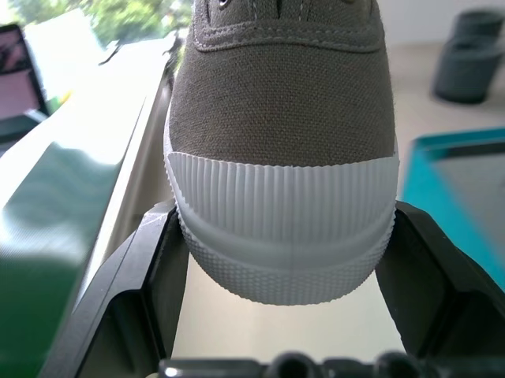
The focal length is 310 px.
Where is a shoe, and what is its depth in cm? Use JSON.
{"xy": [281, 157], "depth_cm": 6.4}
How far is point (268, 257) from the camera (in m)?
0.065
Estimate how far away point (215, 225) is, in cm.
6.7
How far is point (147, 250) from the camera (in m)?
0.070
